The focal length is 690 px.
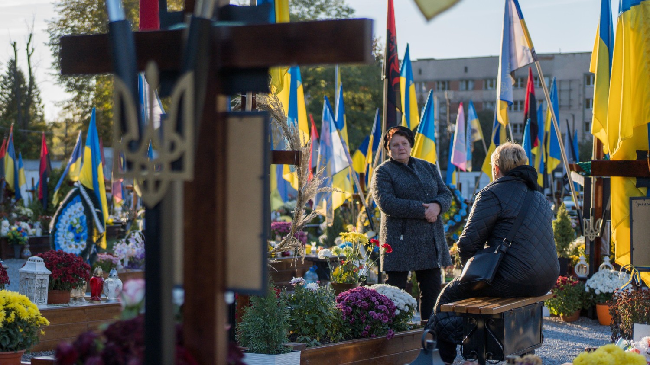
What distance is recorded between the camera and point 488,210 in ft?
14.7

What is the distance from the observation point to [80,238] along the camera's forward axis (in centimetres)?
840

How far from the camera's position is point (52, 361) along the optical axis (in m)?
3.98

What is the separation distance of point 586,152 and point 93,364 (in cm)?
5394

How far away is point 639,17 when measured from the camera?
4.46m

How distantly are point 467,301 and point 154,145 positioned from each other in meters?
2.98

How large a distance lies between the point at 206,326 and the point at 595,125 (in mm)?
3742

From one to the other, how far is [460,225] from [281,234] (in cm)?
298

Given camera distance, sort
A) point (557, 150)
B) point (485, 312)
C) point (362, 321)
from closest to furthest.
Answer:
point (485, 312) → point (362, 321) → point (557, 150)

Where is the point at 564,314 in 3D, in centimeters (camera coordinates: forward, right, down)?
(789, 272, 151)

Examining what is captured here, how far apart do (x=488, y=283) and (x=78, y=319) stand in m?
3.66

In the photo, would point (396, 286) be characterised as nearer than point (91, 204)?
Yes

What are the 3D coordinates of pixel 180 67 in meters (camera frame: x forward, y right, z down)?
(2.10, -0.44, -0.35)

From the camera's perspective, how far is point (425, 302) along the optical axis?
552cm

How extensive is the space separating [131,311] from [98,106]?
102 ft

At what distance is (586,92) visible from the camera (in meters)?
62.9

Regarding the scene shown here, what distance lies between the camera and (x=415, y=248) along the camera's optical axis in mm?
5379

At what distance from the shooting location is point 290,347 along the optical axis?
4266 mm

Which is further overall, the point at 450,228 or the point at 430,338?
the point at 450,228

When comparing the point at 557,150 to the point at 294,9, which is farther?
the point at 294,9

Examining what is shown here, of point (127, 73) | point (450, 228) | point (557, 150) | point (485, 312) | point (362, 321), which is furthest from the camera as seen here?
point (557, 150)

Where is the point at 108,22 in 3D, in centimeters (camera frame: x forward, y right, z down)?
(210, -65, -49)

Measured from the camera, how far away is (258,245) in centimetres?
212
